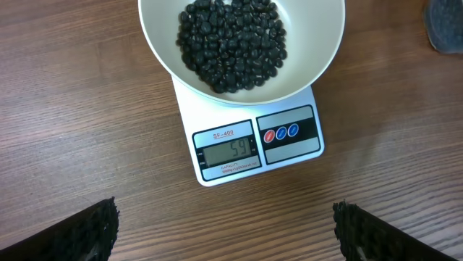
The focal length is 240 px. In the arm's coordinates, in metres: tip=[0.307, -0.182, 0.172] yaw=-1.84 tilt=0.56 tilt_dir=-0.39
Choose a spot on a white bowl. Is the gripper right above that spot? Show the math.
White bowl: pixel (312, 18)
Where the gripper would land: (219, 177)
Gap right in the image ~ 0.085 m
Gap up in the image ~ 0.156 m
Image right, in the arm's axes = (cos(yaw), sin(yaw)) = (cos(-1.84), sin(-1.84)) = (-0.266, -0.964)
Image up, in the arm's axes = (-sin(yaw), cos(yaw)) = (0.964, -0.266)
Move = gap right * image right + gap up * image up = 0.085 * (-0.266, -0.964) + 0.156 * (0.964, -0.266) = (0.128, -0.123) m
Target = tip + move = (0.307, -0.182) + (0.128, -0.123) = (0.435, -0.305) m
Distance to move = sqrt(0.128**2 + (-0.123)**2) = 0.178 m
Lined up (within 0.02 m)? 0.178 >= 0.02, so no
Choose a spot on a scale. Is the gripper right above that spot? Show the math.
Scale: pixel (248, 140)
Where the gripper would land: (219, 177)
Gap right in the image ~ 0.031 m
Gap up in the image ~ 0.041 m
Image right, in the arm's axes = (cos(yaw), sin(yaw)) = (cos(-1.84), sin(-1.84)) = (-0.266, -0.964)
Image up, in the arm's axes = (-sin(yaw), cos(yaw)) = (0.964, -0.266)
Move = gap right * image right + gap up * image up = 0.031 * (-0.266, -0.964) + 0.041 * (0.964, -0.266) = (0.031, -0.041) m
Target = tip + move = (0.307, -0.182) + (0.031, -0.041) = (0.338, -0.223) m
Distance to move = sqrt(0.031**2 + (-0.041)**2) = 0.051 m
Lined up (within 0.02 m)? 0.051 >= 0.02, so no
